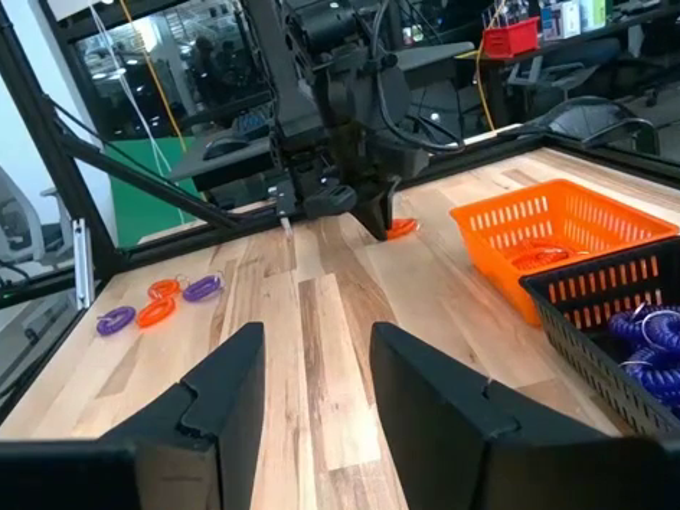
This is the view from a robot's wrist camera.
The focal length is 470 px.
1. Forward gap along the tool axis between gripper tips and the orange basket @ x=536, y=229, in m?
0.339 metres
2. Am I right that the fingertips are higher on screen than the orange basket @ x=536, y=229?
no
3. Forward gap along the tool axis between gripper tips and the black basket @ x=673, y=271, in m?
0.193 metres
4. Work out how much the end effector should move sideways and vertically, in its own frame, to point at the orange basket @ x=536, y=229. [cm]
23.9 centimetres to the right; 7.5 centimetres down
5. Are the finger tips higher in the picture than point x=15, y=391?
yes
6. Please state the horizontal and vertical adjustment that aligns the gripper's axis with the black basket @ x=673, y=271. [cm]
25.2 centimetres to the right; 6.0 centimetres down
